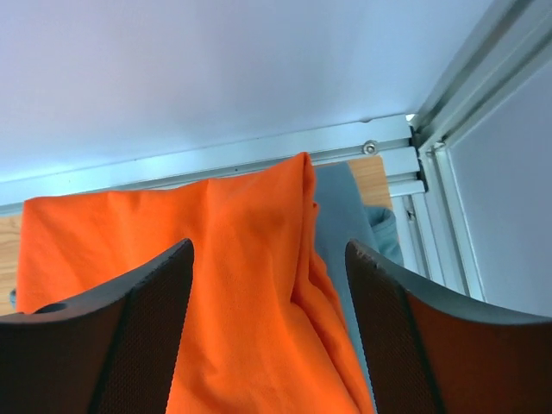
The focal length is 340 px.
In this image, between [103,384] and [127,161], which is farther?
[127,161]

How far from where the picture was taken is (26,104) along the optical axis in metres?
0.19

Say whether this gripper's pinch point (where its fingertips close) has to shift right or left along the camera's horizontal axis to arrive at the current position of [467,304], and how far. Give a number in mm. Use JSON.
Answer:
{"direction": "right", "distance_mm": 48}

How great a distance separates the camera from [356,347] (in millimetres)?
207

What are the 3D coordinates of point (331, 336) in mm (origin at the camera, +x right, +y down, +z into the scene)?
(32, 71, 180)

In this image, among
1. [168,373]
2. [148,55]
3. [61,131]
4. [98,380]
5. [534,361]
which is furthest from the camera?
[61,131]

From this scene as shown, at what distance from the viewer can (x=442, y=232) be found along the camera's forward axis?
0.27 metres

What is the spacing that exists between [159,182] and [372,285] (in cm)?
22.0

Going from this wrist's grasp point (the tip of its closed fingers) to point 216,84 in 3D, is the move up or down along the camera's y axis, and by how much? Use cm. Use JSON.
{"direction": "up", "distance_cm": 9.1}

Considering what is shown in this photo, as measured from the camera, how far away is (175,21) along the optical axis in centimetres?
14.5

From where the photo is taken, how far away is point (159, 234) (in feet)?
0.72

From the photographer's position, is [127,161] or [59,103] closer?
[59,103]

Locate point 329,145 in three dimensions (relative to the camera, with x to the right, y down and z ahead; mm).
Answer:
(49, -52, 287)

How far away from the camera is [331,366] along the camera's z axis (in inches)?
6.87

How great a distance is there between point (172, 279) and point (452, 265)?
0.23 metres

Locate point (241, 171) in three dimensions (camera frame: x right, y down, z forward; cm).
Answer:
(-2.6, -2.9, 28.4)

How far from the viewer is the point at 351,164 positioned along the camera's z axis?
0.26m

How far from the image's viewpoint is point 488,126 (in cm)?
22.2

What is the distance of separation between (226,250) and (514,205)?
180 millimetres

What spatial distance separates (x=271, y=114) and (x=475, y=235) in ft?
0.59

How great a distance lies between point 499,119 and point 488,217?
6.8cm

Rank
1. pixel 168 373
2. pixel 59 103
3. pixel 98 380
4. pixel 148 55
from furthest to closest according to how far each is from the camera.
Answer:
pixel 59 103 → pixel 148 55 → pixel 168 373 → pixel 98 380

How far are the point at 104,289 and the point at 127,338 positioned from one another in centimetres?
1.7

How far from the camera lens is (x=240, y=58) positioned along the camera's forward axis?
176 millimetres

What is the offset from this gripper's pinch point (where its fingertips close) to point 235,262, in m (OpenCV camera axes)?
(-0.020, 0.013, 0.045)

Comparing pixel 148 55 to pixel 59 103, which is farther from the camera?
pixel 59 103

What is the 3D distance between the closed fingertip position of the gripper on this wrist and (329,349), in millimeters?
73
